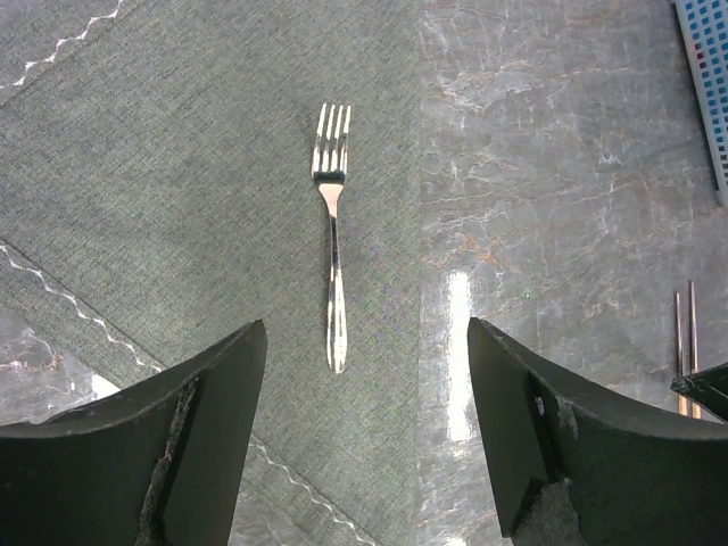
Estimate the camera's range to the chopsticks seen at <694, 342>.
about 52cm
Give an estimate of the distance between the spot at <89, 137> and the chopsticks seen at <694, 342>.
about 63cm
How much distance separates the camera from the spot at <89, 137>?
about 27cm
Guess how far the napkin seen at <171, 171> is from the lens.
about 29cm
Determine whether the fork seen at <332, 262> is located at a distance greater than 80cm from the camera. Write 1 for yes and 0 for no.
0
